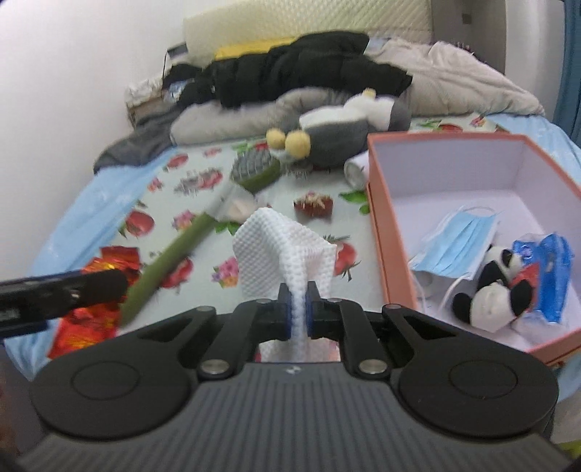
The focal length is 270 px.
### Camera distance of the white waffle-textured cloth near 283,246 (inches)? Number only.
5.8

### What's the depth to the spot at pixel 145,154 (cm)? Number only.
75.5

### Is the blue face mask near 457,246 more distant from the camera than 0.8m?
Nope

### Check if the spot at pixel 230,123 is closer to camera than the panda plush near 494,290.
Nope

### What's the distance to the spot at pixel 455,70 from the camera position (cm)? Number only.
79.6

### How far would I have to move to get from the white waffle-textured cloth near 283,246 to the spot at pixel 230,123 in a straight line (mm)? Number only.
683

